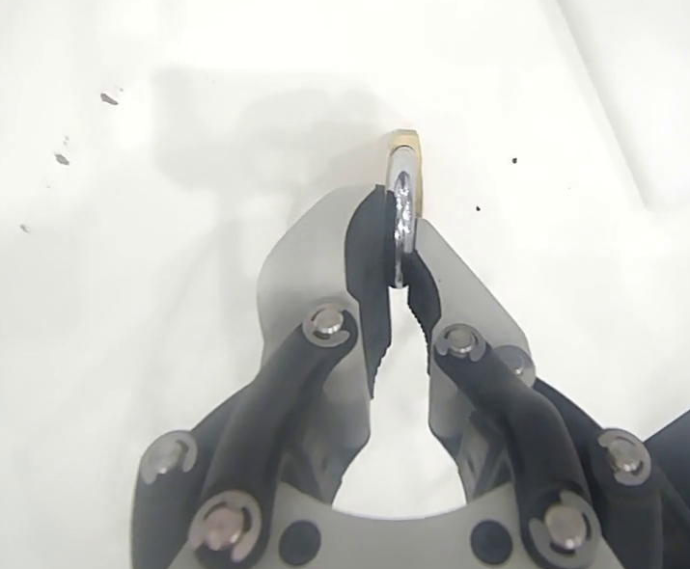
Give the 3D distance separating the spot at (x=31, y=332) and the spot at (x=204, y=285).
5.9 cm
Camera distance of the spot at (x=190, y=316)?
17.7 cm
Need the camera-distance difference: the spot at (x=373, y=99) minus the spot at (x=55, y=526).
-4.6 cm
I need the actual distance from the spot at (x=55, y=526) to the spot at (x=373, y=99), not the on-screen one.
20.6 cm
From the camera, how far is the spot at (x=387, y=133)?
16.0 cm
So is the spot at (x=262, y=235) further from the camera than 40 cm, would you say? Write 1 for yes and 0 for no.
0
